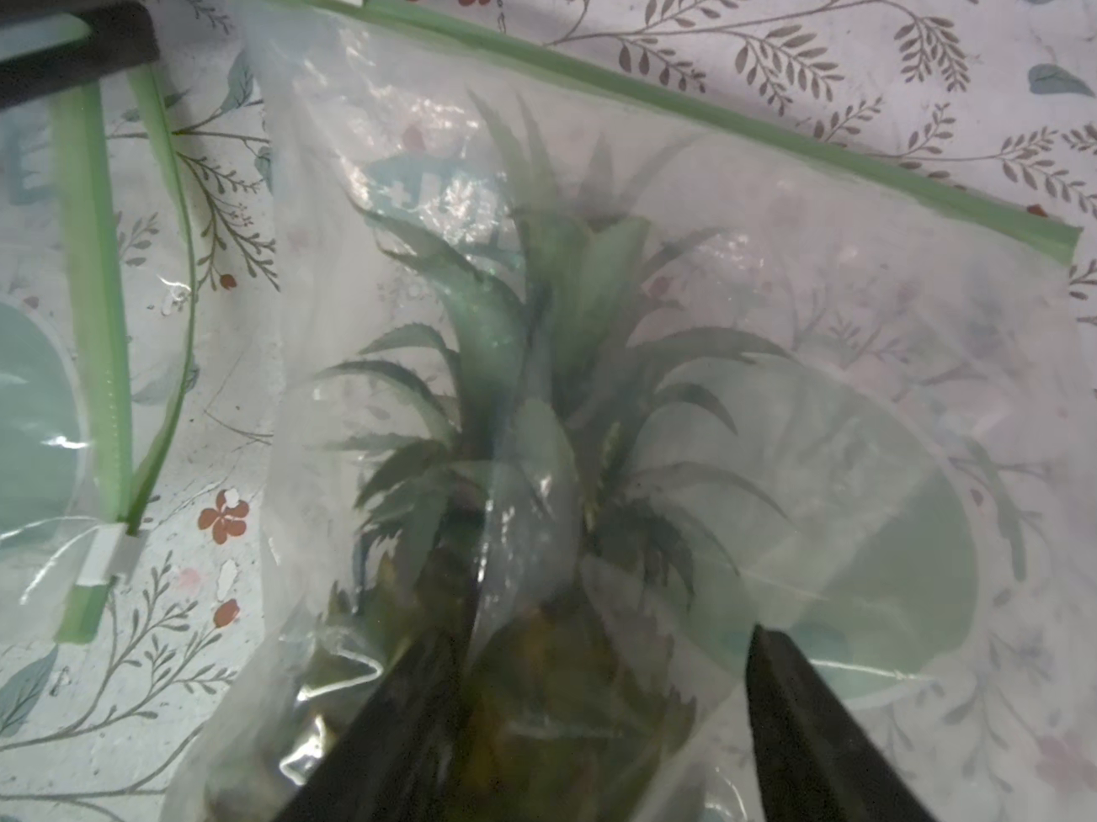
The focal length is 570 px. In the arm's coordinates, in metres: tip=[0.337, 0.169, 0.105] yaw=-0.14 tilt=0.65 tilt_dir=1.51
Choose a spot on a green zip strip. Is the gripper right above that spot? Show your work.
Green zip strip: pixel (80, 630)
Spot straight below the gripper: (623, 565)
Gap right in the image ≈ -0.143 m
Gap up in the image ≈ -0.011 m
Image right, in the arm's axes = (cos(yaw), sin(yaw)) = (cos(-0.14), sin(-0.14)) = (0.990, -0.140)
Image up, in the arm's axes = (-sin(yaw), cos(yaw)) = (0.140, 0.990)
Move = gap right × image right + gap up × image up = -0.143 × (0.990, -0.140) + (-0.011) × (0.140, 0.990) = (-0.143, 0.009) m
Goal = tip + move = (0.337, 0.169) + (-0.143, 0.009) = (0.194, 0.178) m
Distance to move = √((-0.143)² + 0.009²) = 0.143 m
Lined up (within 0.02 m)? 0.143 ≥ 0.02, so no
